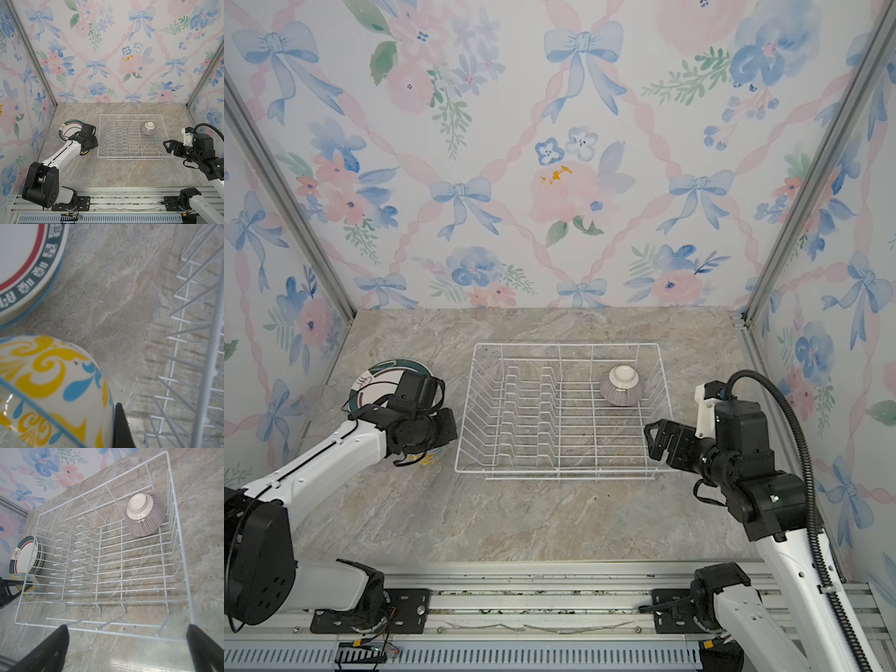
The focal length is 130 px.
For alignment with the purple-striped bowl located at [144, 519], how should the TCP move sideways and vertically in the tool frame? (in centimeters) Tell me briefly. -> 4.4 cm right and 3.4 cm up.
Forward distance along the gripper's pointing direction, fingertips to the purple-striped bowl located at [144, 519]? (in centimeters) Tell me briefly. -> That'd be 24.5 cm.
